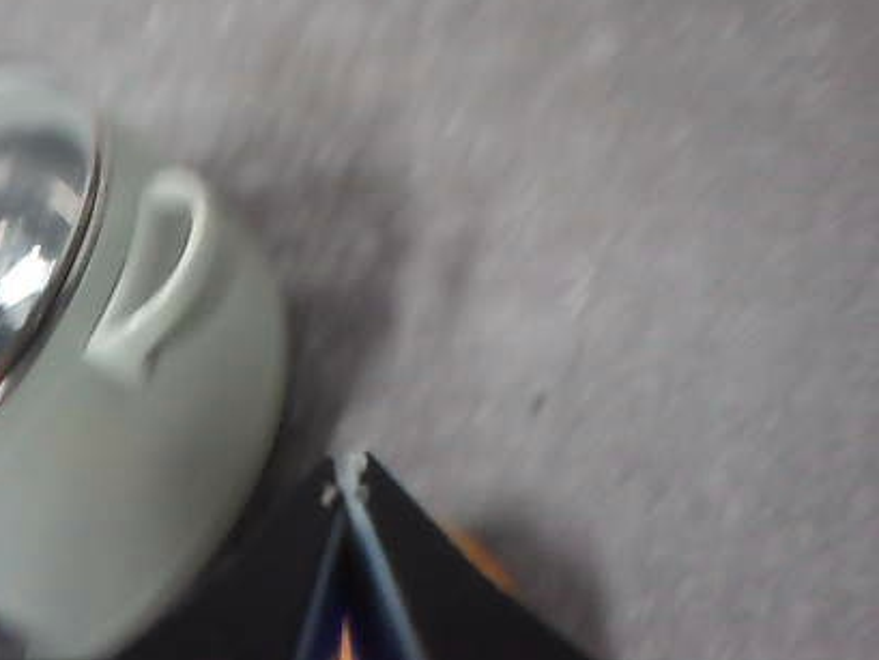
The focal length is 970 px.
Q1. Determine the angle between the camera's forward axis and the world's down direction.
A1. 42 deg

